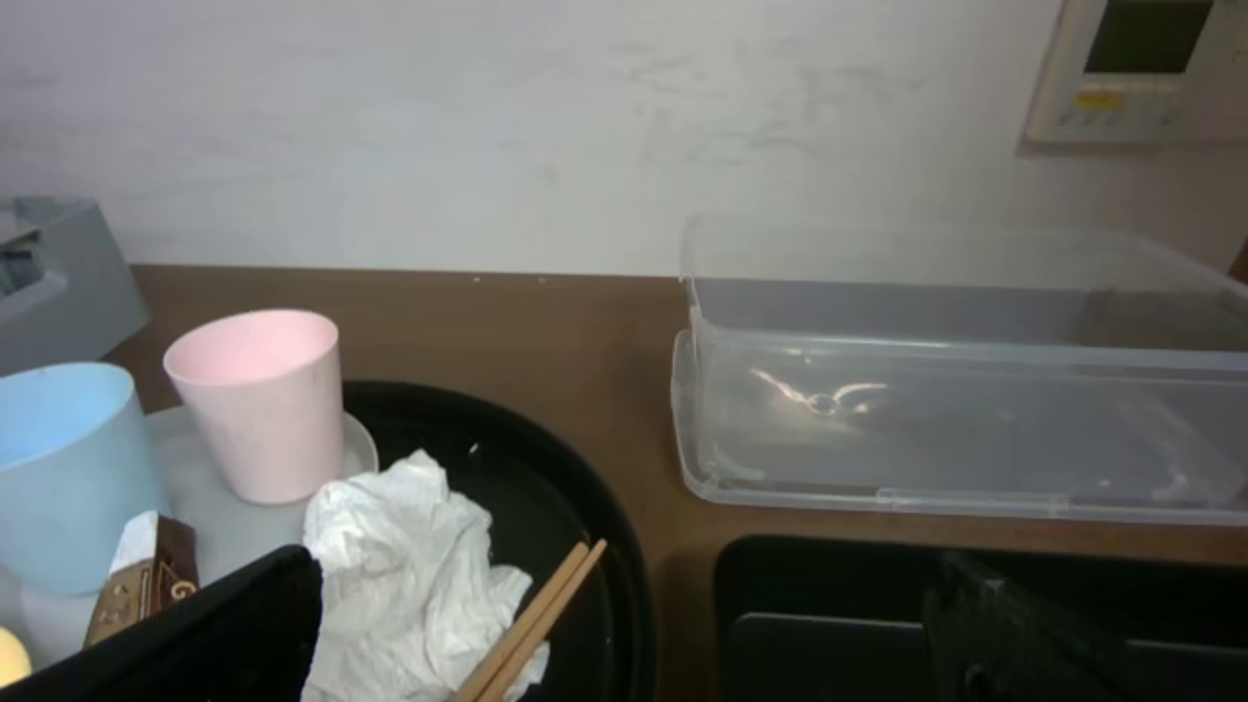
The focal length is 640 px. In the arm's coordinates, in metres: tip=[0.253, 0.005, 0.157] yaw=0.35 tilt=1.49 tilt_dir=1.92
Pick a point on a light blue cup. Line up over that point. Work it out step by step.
Light blue cup: at (80, 476)
Where the gripper would land: below the picture
Gap right in the picture: about -0.216 m
Gap up in the picture: about 0.128 m
Picture right, in the arm's axes = (cos(yaw), sin(yaw)) = (cos(0.35), sin(0.35)) = (0.939, 0.343)
Picture up, in the arm's axes = (-sin(yaw), cos(yaw)) = (-0.343, 0.939)
Move = gap right * picture right + gap up * picture up = -0.216 * (0.939, 0.343) + 0.128 * (-0.343, 0.939) = (-0.247, 0.046) m
Target = tip + move = (0.253, 0.005) + (-0.247, 0.046) = (0.006, 0.051) m
Length of the move = sqrt((-0.247)^2 + 0.046^2) = 0.251 m
Lined up before the move (within 0.02 m)? 0.251 >= 0.02, so no
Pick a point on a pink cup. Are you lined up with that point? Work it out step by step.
Pink cup: at (279, 406)
Where the gripper would land: below the picture
Gap right in the picture: about -0.160 m
Gap up in the picture: about 0.178 m
Picture right, in the arm's axes = (cos(yaw), sin(yaw)) = (cos(0.35), sin(0.35)) = (0.939, 0.343)
Picture up, in the arm's axes = (-sin(yaw), cos(yaw)) = (-0.343, 0.939)
Move = gap right * picture right + gap up * picture up = -0.160 * (0.939, 0.343) + 0.178 * (-0.343, 0.939) = (-0.211, 0.112) m
Target = tip + move = (0.253, 0.005) + (-0.211, 0.112) = (0.042, 0.117) m
Length of the move = sqrt((-0.211)^2 + 0.112^2) = 0.239 m
Lined up (within 0.02 m)? 0.239 >= 0.02, so no
